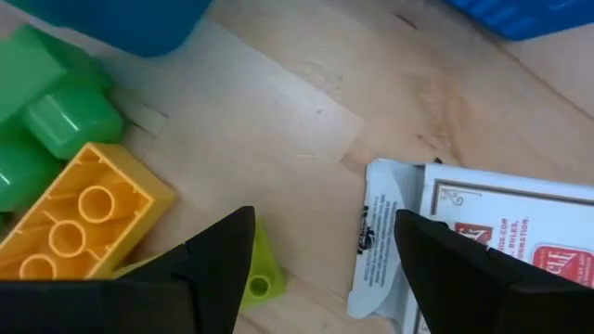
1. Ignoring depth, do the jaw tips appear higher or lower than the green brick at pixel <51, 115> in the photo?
lower
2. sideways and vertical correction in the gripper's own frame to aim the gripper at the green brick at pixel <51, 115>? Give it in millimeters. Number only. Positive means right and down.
(-94, -37)
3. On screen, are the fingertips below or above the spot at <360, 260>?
above
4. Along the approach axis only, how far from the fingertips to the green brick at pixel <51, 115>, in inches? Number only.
0.2
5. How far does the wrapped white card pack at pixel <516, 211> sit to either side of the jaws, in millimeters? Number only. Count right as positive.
+67
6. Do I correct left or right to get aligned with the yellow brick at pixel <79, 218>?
left
